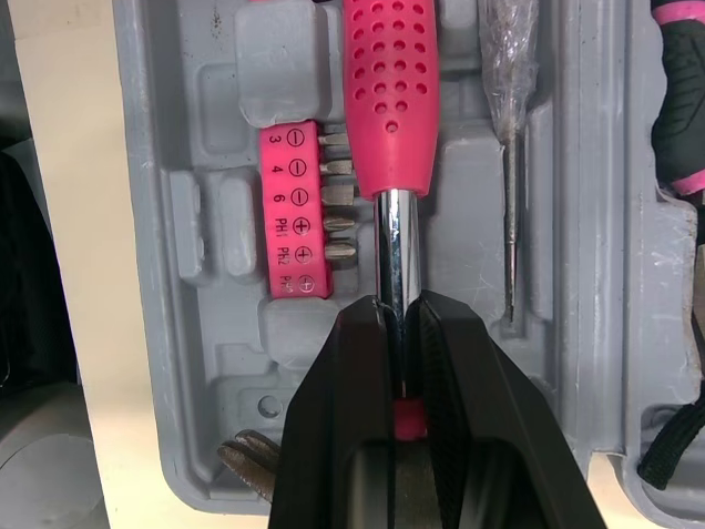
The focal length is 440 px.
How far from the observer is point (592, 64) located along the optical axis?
103 millimetres

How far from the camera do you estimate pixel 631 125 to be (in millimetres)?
104

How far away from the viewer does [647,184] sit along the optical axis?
10.6 cm

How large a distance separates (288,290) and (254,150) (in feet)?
0.145

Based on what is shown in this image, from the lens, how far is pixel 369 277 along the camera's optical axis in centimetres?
12.3

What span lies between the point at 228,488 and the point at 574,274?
4.47 inches

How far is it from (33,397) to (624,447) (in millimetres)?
287

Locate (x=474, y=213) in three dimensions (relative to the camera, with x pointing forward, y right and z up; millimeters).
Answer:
(112, 31, 13)

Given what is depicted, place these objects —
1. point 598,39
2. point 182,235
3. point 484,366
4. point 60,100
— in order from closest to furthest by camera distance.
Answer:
1. point 484,366
2. point 598,39
3. point 182,235
4. point 60,100

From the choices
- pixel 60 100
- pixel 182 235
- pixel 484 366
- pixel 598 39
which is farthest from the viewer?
pixel 60 100

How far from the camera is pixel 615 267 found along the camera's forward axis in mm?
108

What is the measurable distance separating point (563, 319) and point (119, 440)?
15.2 cm

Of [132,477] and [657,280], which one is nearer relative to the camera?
[657,280]

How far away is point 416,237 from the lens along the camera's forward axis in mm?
101

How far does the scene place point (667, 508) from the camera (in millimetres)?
112

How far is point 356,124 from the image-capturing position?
0.098m

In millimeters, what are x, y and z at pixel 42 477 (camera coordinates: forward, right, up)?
(226, -162, -111)

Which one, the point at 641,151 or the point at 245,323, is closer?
the point at 641,151

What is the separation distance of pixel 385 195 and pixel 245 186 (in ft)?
0.140

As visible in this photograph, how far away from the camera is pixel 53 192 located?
14.9 cm

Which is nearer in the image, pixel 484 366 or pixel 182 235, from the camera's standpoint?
pixel 484 366

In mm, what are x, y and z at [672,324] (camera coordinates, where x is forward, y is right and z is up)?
(109, 81, -15)

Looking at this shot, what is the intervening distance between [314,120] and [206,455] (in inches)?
4.07
